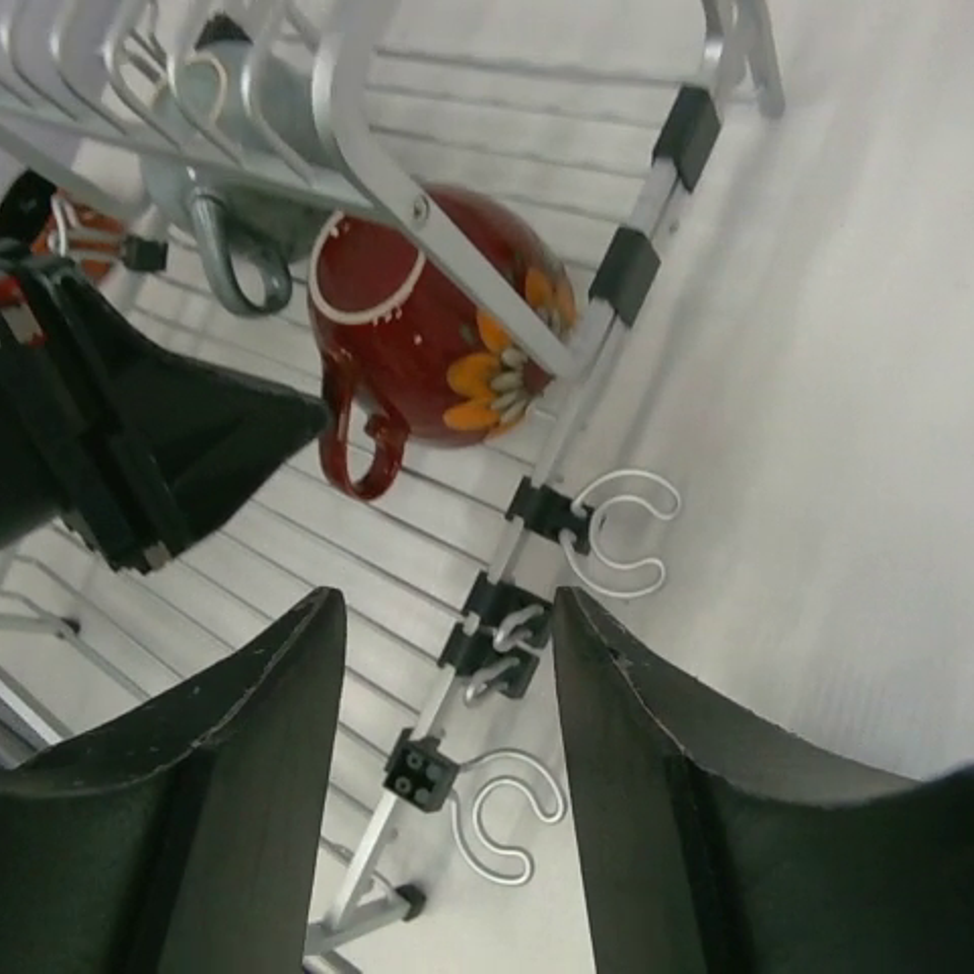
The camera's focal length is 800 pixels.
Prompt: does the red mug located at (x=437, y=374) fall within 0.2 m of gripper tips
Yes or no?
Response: Yes.

